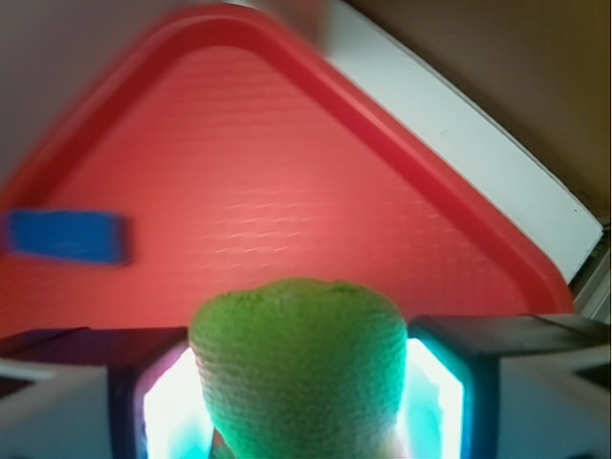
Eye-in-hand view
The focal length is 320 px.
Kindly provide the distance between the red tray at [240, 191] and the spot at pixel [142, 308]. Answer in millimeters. 86 mm
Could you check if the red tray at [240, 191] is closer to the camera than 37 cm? Yes
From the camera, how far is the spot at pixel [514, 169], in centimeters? 18.1 cm
